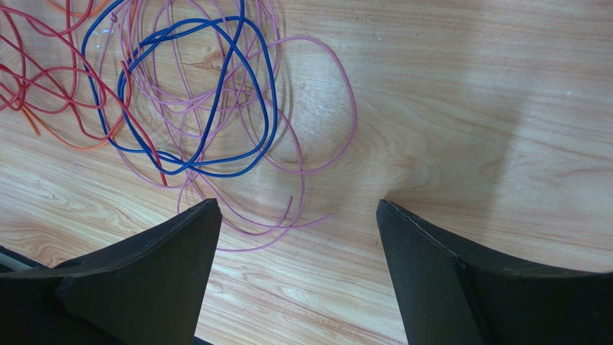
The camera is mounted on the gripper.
**does the spot at pixel (x=208, y=50) exceed 70 mm in distance from the camera**
Yes

**Depth estimate for the spot at pixel (x=34, y=244), please. No need to be exact.**
Around 284 mm

**Camera distance of the spot at pixel (x=198, y=256)? No need to be exact.**
Around 118 mm

**What's the camera depth reading for the spot at pixel (x=227, y=32)? No need to be exact.**
Around 154 mm

**Distance of the spot at pixel (x=175, y=95) from the lens? No need to be exact.**
Around 177 mm

**From this vantage point, how far off is the spot at pixel (x=589, y=268)? No need to be exact.**
Around 128 mm

**For this image, is the spot at pixel (x=472, y=188) less than 99 mm away from the camera?**
No

